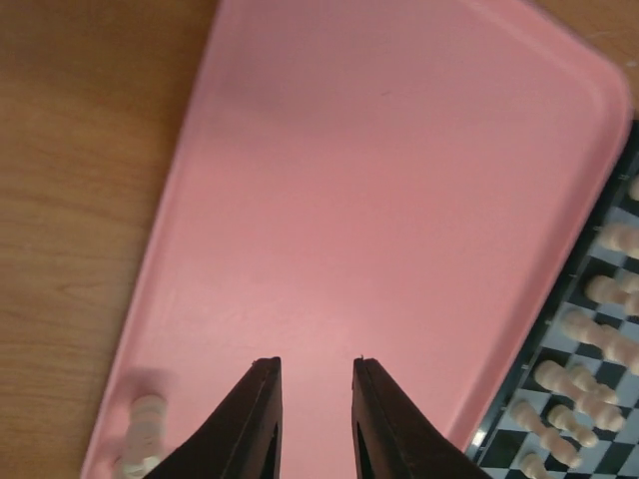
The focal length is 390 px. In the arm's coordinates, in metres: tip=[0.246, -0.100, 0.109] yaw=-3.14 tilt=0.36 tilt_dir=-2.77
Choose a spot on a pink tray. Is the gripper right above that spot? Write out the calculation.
Pink tray: at (391, 167)
Where the gripper would land: (251, 256)
Gap right in the picture ~ 0.070 m
Gap up in the picture ~ 0.039 m
Picture right, in the arm's axes = (cos(yaw), sin(yaw)) = (cos(-3.14), sin(-3.14)) = (-1.000, -0.002)
Picture up, in the arm's axes = (-sin(yaw), cos(yaw)) = (0.002, -1.000)
Move = gap right * picture right + gap up * picture up = 0.070 * (-1.000, -0.002) + 0.039 * (0.002, -1.000) = (-0.070, -0.039) m
Target = tip + move = (0.246, -0.100) + (-0.070, -0.039) = (0.176, -0.139) m
Distance to move = sqrt((-0.070)**2 + (-0.039)**2) = 0.080 m
Lined up (within 0.02 m)? 0.080 >= 0.02, so no
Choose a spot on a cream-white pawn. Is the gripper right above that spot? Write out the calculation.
Cream-white pawn: at (562, 418)
Where the gripper would land: (251, 256)
Gap right in the picture ~ 0.198 m
Gap up in the picture ~ -0.130 m
Picture right, in the arm's axes = (cos(yaw), sin(yaw)) = (cos(-3.14), sin(-3.14)) = (-1.000, -0.002)
Picture up, in the arm's axes = (-sin(yaw), cos(yaw)) = (0.002, -1.000)
Move = gap right * picture right + gap up * picture up = 0.198 * (-1.000, -0.002) + (-0.130) * (0.002, -1.000) = (-0.198, 0.130) m
Target = tip + move = (0.246, -0.100) + (-0.198, 0.130) = (0.048, 0.030) m
Distance to move = sqrt((-0.198)**2 + 0.130**2) = 0.237 m
Lined up (within 0.02 m)? 0.237 >= 0.02, so no
